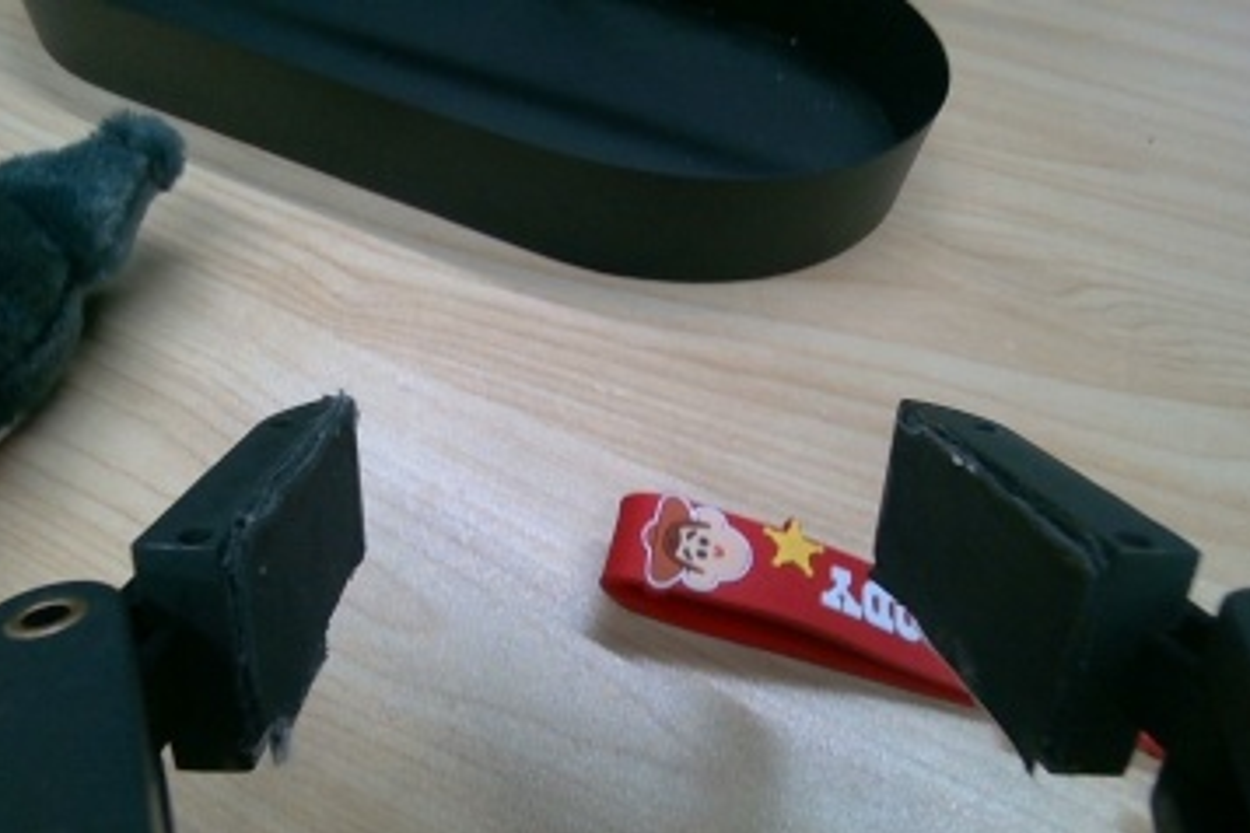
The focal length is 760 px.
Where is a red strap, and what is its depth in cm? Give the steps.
Pixel: (747, 586)
Endpoints: (782, 652), (813, 541)
Apparent span = sqrt((813 - 782)^2 + (652 - 541)^2) = 115 px
Real span: about 1.9 cm
Distance from the camera = focal length * real span / apparent span = 760 * 1.9 / 115 = 12.6 cm
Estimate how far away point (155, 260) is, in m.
0.177
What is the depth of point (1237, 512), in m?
0.152
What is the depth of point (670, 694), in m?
0.121
